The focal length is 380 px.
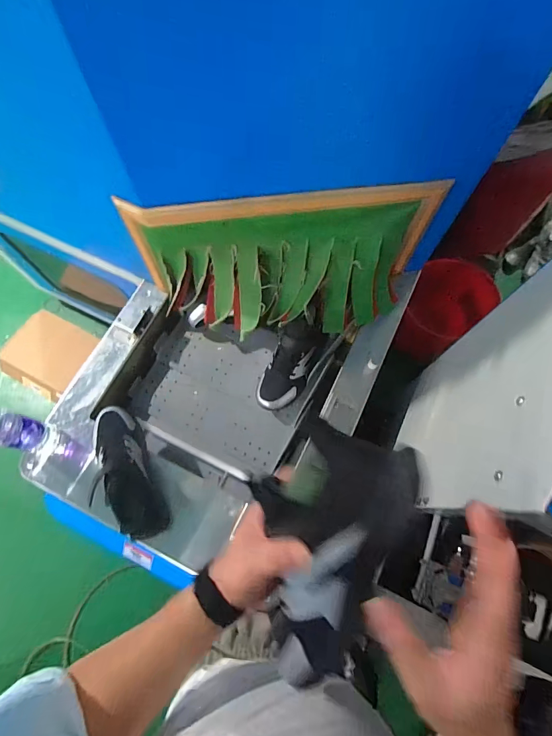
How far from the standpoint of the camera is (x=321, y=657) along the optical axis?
35.3cm

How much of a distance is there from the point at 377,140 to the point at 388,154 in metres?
0.029

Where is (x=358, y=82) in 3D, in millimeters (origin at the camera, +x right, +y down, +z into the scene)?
(124, -431, 577)

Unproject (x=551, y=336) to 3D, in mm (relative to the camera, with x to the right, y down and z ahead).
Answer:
(317, -36, 440)

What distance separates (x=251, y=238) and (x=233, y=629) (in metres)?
0.691

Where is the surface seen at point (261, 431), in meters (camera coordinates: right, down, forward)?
(-0.034, 0.146, 0.873)

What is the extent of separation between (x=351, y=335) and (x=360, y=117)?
476 millimetres

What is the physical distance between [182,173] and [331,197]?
0.275 meters

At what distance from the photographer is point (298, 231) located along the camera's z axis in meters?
0.769

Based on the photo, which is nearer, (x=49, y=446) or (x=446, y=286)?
(x=49, y=446)

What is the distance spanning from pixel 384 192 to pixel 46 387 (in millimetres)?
1476

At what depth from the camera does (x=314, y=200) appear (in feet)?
2.399

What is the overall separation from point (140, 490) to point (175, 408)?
251 millimetres

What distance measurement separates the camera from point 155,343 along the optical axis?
937 millimetres

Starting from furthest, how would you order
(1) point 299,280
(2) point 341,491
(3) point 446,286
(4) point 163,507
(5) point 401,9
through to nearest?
(3) point 446,286 → (1) point 299,280 → (4) point 163,507 → (5) point 401,9 → (2) point 341,491

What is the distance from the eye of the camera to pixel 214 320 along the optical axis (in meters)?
0.883

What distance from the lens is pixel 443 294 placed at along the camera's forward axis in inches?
56.28

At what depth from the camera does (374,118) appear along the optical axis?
0.611 meters

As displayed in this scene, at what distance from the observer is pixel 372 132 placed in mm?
627

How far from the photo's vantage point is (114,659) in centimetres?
38.1

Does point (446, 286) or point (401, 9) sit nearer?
point (401, 9)

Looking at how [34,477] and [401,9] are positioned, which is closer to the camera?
[401,9]

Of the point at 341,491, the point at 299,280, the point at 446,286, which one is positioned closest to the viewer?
the point at 341,491
